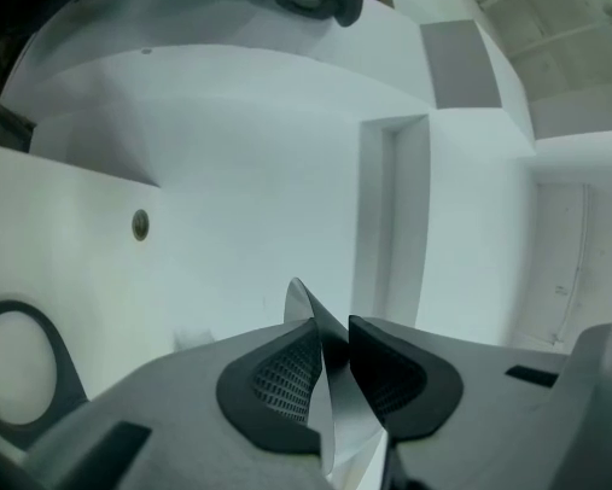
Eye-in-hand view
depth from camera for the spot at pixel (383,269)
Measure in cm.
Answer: The camera is 61.2 cm from the spot at pixel (383,269).
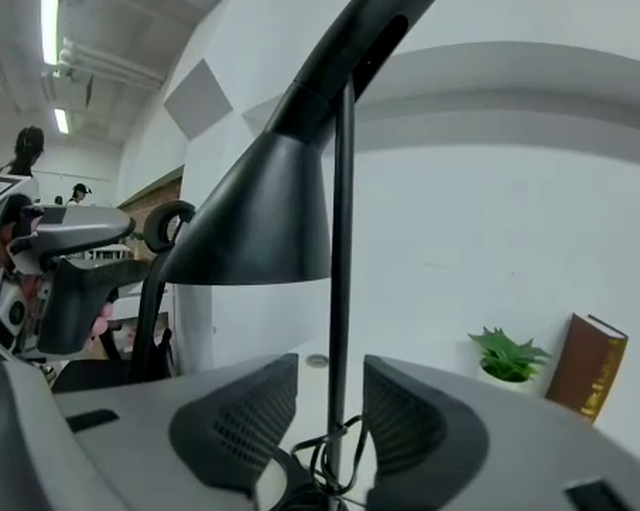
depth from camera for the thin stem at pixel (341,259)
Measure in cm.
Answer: The camera is 11.3 cm from the thin stem at pixel (341,259).
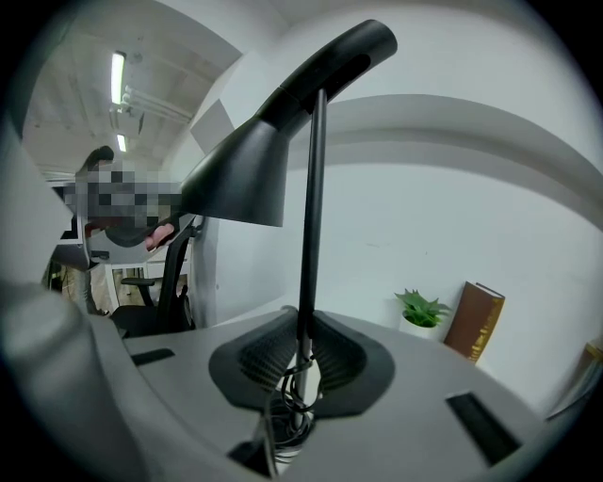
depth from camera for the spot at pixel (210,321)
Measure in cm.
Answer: The camera is 63.1 cm from the spot at pixel (210,321).
